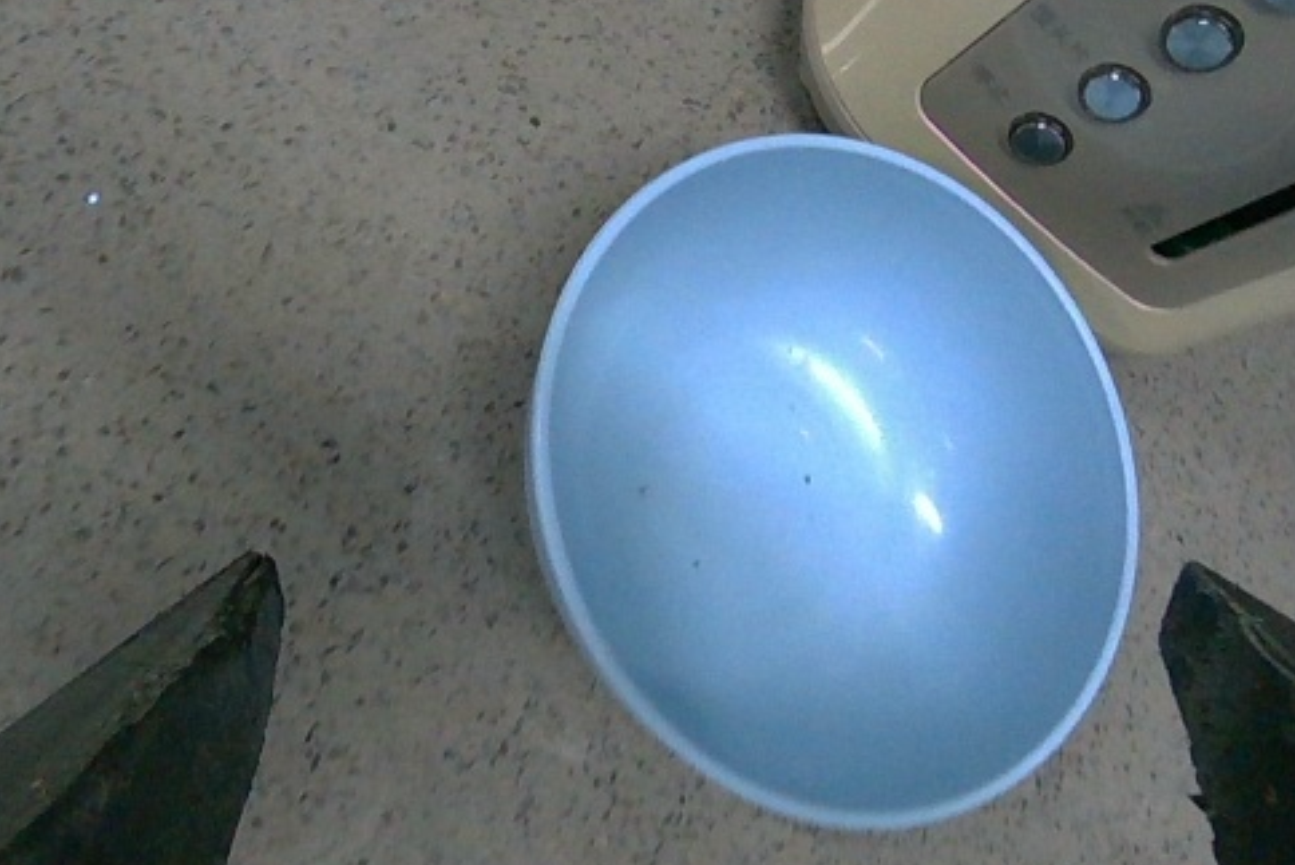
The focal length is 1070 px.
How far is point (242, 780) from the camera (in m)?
0.092
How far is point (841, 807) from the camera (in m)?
0.185
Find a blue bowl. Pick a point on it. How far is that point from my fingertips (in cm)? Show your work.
Where the fingertips would meet: pixel (722, 598), depth ≈ 10.2 cm
Blue bowl: pixel (838, 475), depth ≈ 26.3 cm
Forward = object depth - fingertip depth = 26.3 - 10.2 = 16.1 cm
Right of the fingertips ≈ 4.5 cm
Down from the fingertips ≈ -0.1 cm
Total distance = sqrt(forward^2 + right^2 + down^2) = sqrt(16.1^2 + 4.5^2 + (-0.1)^2) = 16.7 cm
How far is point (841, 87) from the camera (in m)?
0.265
